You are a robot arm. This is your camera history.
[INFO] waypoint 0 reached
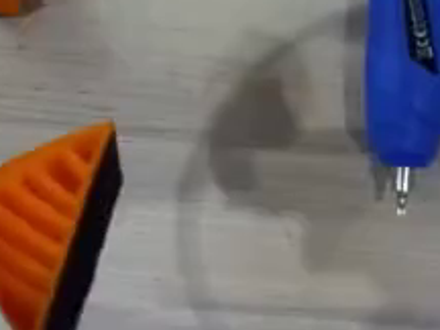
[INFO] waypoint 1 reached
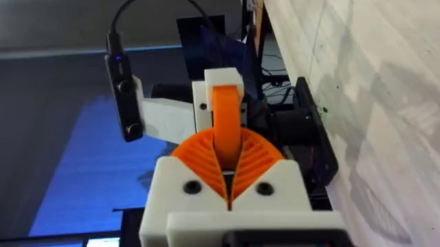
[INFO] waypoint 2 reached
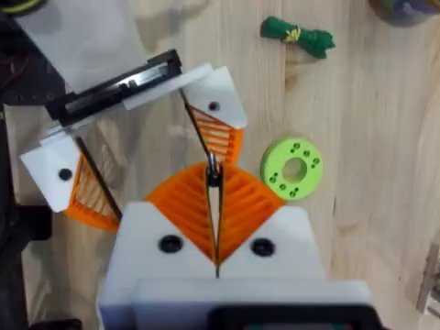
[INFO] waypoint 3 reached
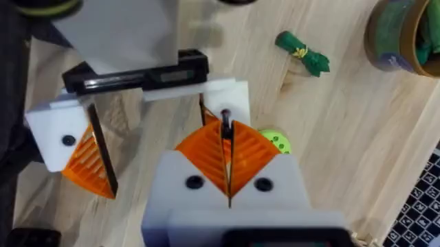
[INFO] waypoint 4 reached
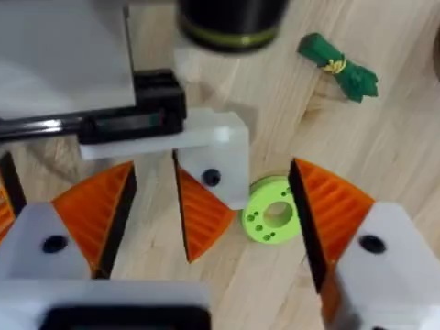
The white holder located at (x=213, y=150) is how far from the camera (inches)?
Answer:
The white holder located at (x=213, y=150) sits about 7 inches away.
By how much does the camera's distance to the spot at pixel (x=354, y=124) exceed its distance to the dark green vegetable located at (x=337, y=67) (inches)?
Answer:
About 2 inches further away.
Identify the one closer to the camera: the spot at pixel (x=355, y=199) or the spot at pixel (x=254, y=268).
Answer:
I'd say the spot at pixel (x=355, y=199).
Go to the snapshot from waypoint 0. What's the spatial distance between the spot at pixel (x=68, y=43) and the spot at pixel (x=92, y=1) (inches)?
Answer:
Close to 1 inch.
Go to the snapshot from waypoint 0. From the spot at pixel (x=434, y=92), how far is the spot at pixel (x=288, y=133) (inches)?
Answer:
Roughly 3 inches.
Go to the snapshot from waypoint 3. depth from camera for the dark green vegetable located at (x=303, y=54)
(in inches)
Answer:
The depth is 15 inches.
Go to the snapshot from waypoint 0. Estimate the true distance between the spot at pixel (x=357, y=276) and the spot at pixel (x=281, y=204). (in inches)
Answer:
Somewhere around 2 inches.
